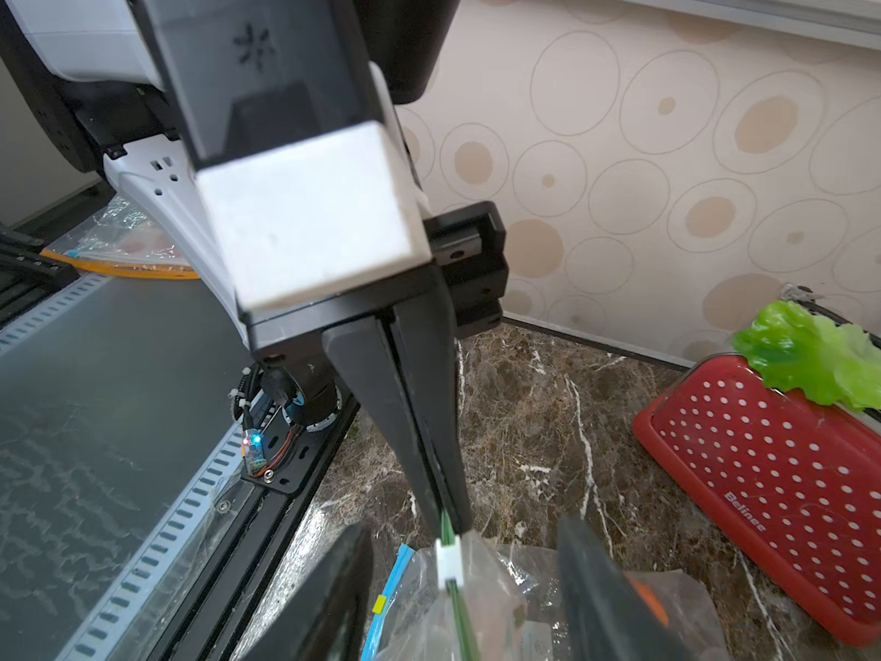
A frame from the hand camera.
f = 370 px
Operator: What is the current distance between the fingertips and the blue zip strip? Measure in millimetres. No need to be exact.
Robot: Approx. 341 millimeters.
